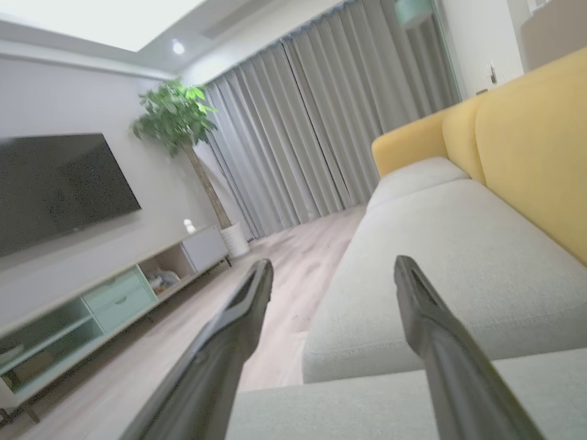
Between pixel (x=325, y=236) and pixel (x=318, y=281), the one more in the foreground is pixel (x=318, y=281).
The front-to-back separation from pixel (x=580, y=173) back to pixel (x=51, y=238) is 5.6 ft.
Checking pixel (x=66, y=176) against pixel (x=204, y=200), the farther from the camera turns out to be pixel (x=204, y=200).
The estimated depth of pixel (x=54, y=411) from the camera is 5.4 ft.
